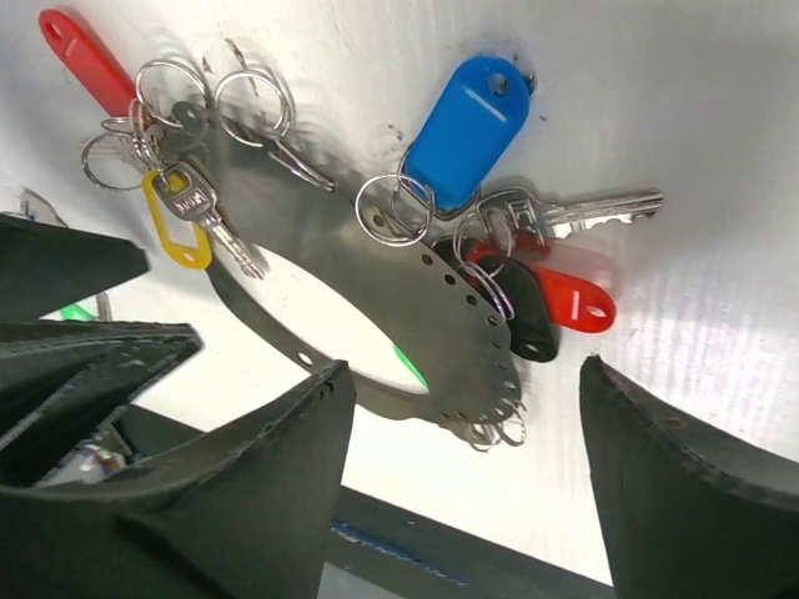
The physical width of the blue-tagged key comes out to two centimetres.
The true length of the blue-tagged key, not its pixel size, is four centimetres.
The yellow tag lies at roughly twenty-three centimetres from the camera.
